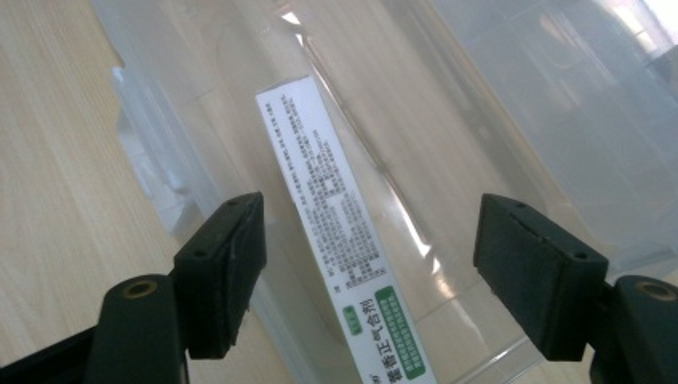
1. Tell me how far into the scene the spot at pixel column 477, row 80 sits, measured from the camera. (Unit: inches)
10.0 in.
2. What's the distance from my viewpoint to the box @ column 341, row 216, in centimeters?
I'd estimate 14.2 cm.
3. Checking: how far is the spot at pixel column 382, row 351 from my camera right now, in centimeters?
About 13.5 cm from the camera.
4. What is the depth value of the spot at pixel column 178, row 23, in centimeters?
Close to 25.3 cm.
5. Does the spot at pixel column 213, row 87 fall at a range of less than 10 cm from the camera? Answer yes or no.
no
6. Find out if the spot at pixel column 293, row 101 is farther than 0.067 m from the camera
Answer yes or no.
yes
